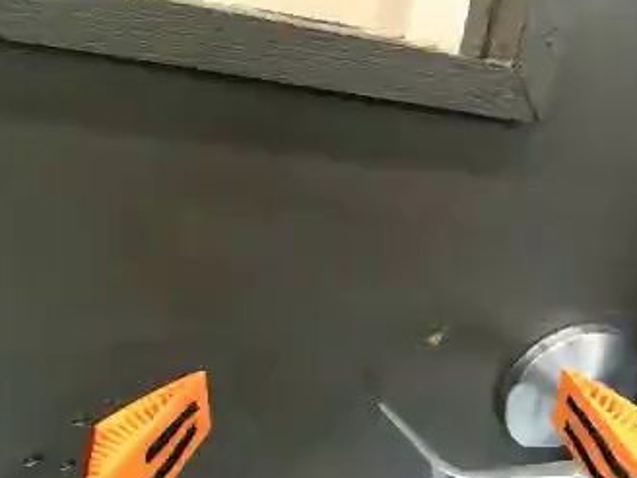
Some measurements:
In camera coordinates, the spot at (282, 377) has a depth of 23.0 centimetres.
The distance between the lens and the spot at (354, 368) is 23.3 centimetres.
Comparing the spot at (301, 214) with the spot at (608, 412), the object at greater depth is the spot at (301, 214).
